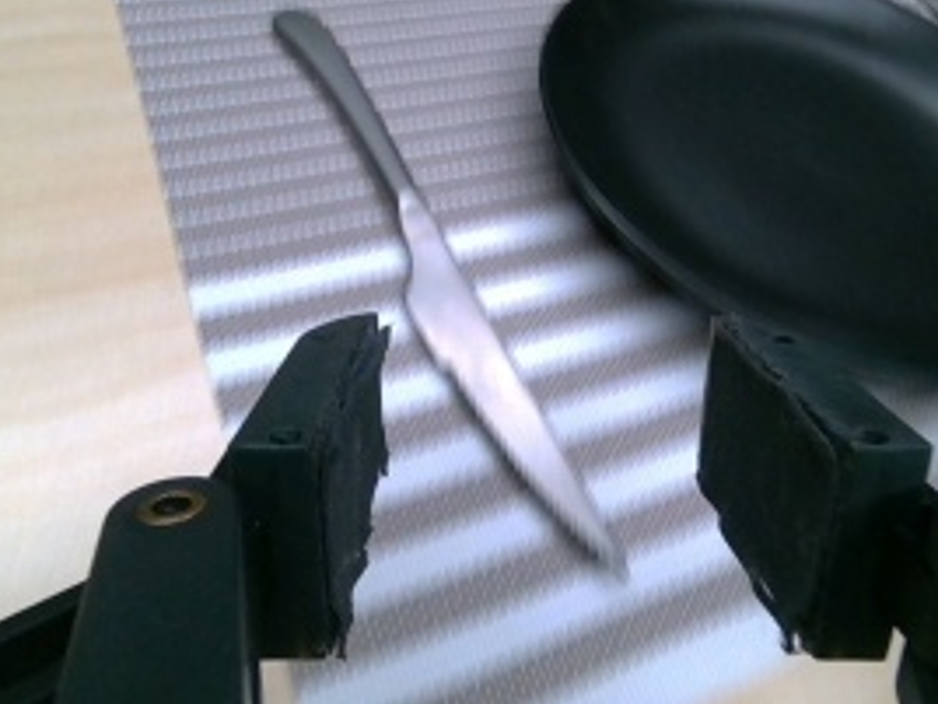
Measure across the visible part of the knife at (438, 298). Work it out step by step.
Actual span ≈ 2.0 cm
Edges: (411, 314), (466, 283)
Apparent span = √((466 - 411)² + (314 - 283)²) = 63 px
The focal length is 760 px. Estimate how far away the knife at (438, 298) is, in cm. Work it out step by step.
Depth = focal length · actual span / apparent span = 760 · 2.0 / 63 = 24.1 cm
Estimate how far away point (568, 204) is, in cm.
25.9
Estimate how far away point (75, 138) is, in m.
0.240
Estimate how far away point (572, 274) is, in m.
0.241
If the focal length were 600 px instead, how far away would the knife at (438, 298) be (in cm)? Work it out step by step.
Depth = focal length · actual span / apparent span = 600 · 2.0 / 63 = 19.0 cm
